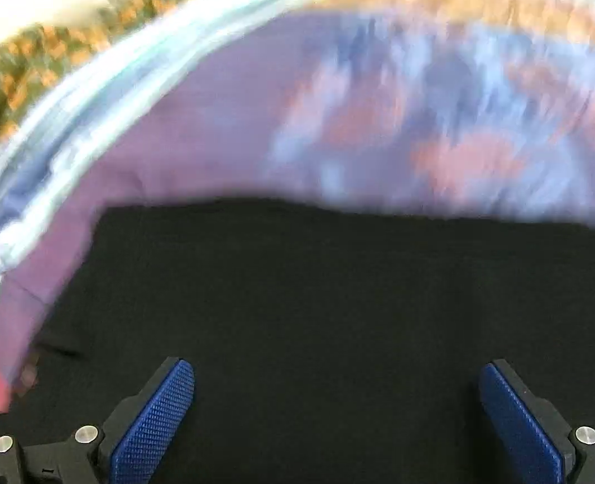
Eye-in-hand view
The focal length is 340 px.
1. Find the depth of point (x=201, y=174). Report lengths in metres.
0.255 metres, roughly.
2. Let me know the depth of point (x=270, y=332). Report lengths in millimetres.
Close to 149 millimetres.
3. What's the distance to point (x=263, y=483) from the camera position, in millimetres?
I'd estimate 104 millimetres.
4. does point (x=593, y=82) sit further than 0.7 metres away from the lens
no
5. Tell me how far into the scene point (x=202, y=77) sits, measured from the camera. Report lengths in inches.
It's roughly 15.3 inches from the lens.
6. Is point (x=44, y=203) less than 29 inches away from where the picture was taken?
yes
